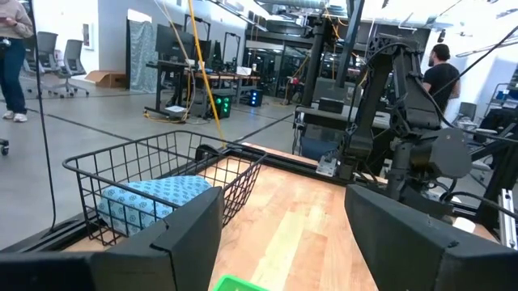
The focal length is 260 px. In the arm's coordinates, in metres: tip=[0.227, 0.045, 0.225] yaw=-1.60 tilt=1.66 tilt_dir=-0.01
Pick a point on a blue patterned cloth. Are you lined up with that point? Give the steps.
Blue patterned cloth: at (175, 189)
Spot straight below the gripper: below the picture
Offset right in the picture ≈ -0.130 m
Offset up in the picture ≈ 0.299 m
Picture right, in the arm's axes = (cos(yaw), sin(yaw)) = (cos(-1.60), sin(-1.60)) = (-0.029, -1.000)
Picture up, in the arm's axes = (-sin(yaw), cos(yaw)) = (1.000, -0.029)
Move = offset right × picture right + offset up × picture up = -0.130 × (-0.029, -1.000) + 0.299 × (1.000, -0.029) = (0.303, 0.121) m
New position = tip + move = (0.227, 0.045) + (0.303, 0.121) = (0.530, 0.166) m
Length of the move = √(0.303² + 0.121²) = 0.326 m
Lined up (within 0.02 m)? 0.326 ≥ 0.02, so no
